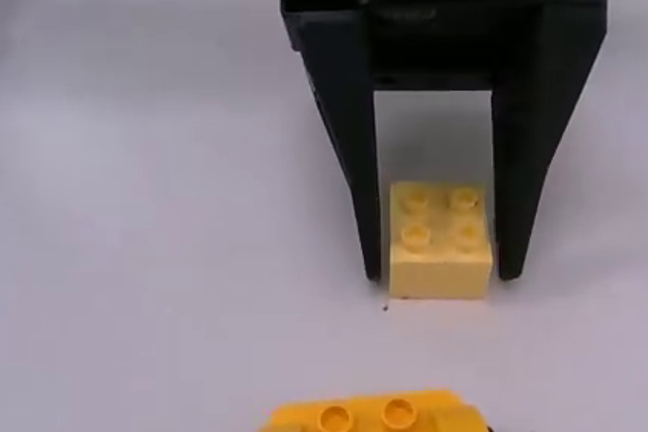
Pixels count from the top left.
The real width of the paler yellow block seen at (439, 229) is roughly 3.1 cm.
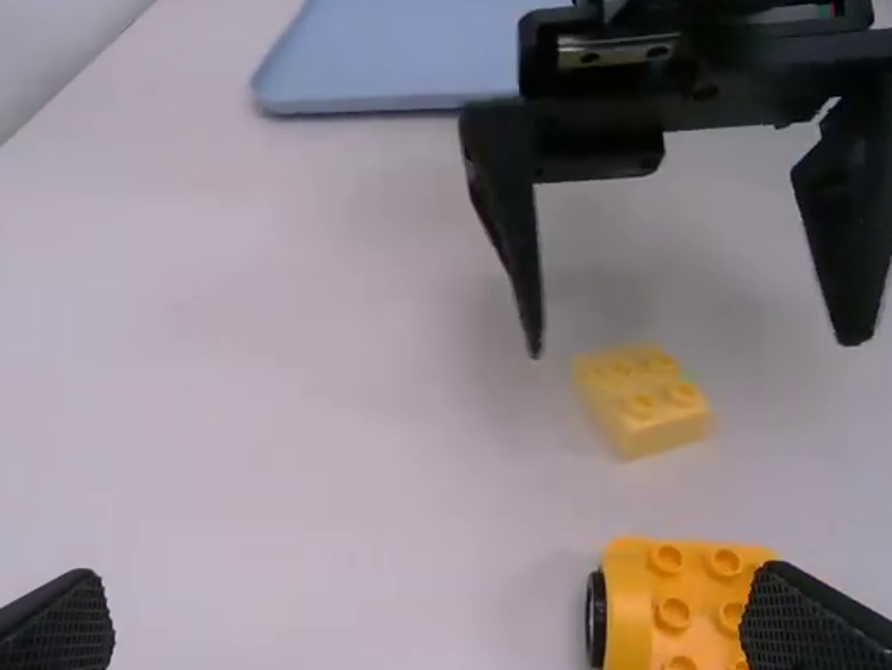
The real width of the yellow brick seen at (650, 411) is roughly 3.8 cm.
